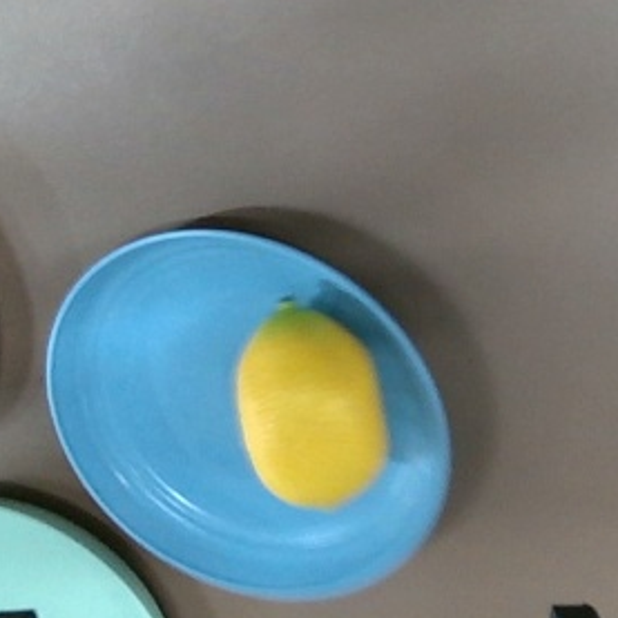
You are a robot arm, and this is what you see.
To place the blue plate at (148, 413) at the horizontal centre of the image, should we move it left or right?
A. right B. left
A. right
Would the gripper, opening to 10 cm, be wide enough for the lemon?
A. No B. Yes
B. Yes
Please say whether the lemon appears left or right of the blue plate at (148, 413) in the photo.
A. right B. left
A. right
